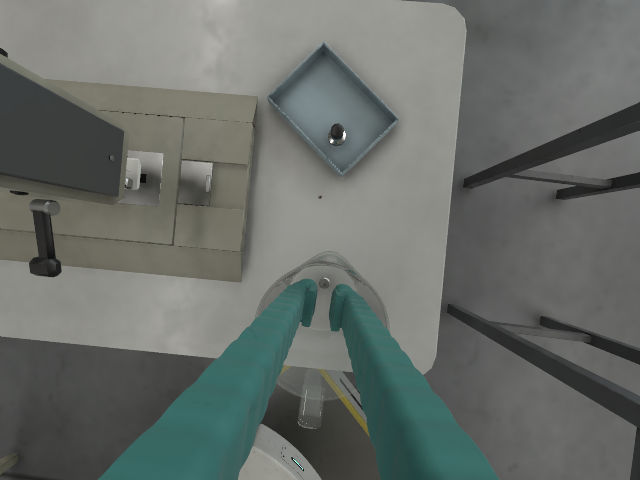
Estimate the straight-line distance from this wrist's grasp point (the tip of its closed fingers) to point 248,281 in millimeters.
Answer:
132

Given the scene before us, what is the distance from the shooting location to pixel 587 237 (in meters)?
1.11

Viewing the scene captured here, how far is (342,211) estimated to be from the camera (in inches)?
14.48

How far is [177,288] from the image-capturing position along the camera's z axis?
0.37 m

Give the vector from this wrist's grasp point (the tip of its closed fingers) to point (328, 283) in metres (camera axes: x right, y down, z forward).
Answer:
(0.008, -0.012, 0.064)

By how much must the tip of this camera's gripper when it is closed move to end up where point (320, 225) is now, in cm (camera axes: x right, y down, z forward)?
(-0.3, -9.4, 7.4)

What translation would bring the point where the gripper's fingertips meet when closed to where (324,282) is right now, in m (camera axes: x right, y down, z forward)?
(0.003, -0.014, 0.061)

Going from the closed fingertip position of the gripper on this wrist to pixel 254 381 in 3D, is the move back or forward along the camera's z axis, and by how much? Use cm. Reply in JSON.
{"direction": "back", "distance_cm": 19.9}

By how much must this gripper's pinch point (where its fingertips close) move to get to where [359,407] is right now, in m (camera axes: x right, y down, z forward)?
(0.138, 0.526, 0.622)

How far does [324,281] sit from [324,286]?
0.01 m

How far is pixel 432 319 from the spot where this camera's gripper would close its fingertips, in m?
0.18

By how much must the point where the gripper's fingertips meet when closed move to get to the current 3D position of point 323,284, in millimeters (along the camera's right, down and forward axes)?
(1, -13, 50)

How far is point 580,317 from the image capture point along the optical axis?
3.633 feet

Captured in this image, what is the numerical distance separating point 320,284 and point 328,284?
1.1 cm

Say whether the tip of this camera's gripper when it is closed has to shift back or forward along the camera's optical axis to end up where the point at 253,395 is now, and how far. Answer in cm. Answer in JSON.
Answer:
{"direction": "back", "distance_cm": 20.3}

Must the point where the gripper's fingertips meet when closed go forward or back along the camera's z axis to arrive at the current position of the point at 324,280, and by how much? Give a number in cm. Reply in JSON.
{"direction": "forward", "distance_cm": 6.4}

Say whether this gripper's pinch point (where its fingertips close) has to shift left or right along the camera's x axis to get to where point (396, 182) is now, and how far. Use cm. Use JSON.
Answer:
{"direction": "right", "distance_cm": 10.6}

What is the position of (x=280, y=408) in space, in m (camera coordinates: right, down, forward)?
(-0.131, 0.561, 0.852)

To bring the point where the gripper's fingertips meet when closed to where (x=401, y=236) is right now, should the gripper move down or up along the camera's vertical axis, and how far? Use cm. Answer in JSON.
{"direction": "up", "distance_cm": 7.8}
